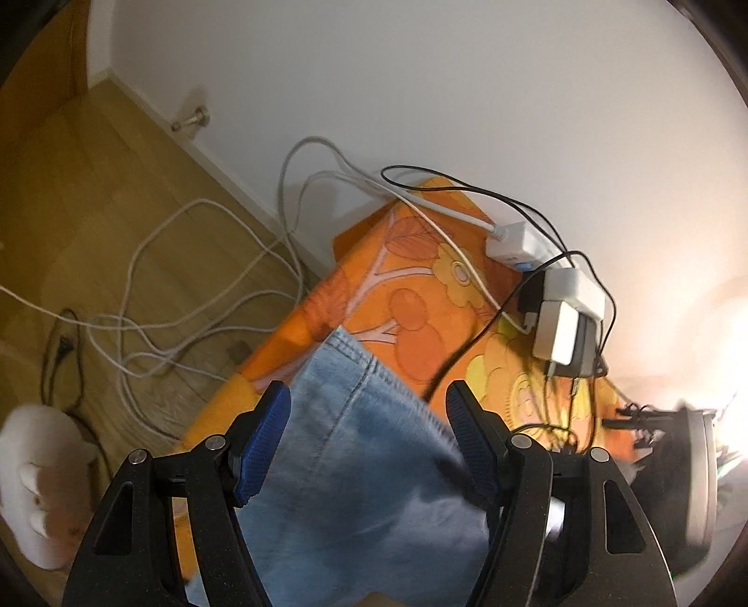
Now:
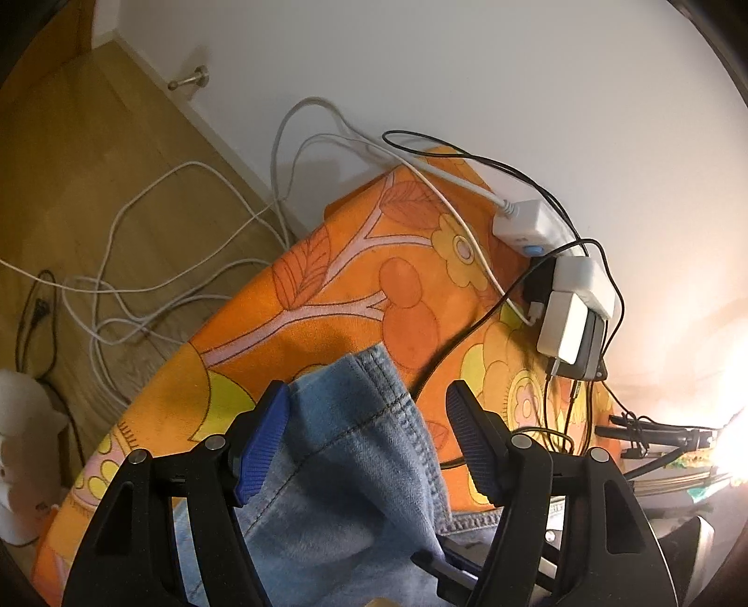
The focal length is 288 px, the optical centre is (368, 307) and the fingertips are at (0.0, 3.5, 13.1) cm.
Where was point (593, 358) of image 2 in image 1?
[587, 357]
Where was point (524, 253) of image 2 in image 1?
[517, 269]
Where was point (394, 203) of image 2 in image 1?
[397, 239]
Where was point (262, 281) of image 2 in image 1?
[295, 318]
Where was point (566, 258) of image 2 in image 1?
[555, 271]
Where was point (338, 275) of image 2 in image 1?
[356, 308]
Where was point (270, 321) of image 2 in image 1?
[304, 351]
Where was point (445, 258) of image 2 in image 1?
[445, 283]
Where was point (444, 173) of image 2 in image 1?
[438, 206]
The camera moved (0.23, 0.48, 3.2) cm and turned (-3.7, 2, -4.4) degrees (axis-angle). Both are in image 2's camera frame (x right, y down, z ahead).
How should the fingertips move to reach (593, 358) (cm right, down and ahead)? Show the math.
Same point in image 1: (587, 357)
Lens distortion: too large to triangulate
Estimated depth ≈ 19.9 cm
Right of the camera ≈ 20.4 cm
Down from the camera ≈ 4.7 cm
Offset = (right, down, depth) - fingertips = (20.4, 4.7, 19.9) - (0.0, 3.5, 13.1) = (20.4, 1.2, 6.8) cm
Between the fingers? no
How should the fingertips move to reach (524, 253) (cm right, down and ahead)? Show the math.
Same point in image 1: (517, 269)
Lens distortion: too large to triangulate
Estimated depth ≈ 21.8 cm
Right of the camera ≈ 13.4 cm
Down from the camera ≈ -4.7 cm
Offset = (right, down, depth) - fingertips = (13.4, -4.7, 21.8) - (0.0, 3.5, 13.1) = (13.4, -8.2, 8.7) cm
Between the fingers? no
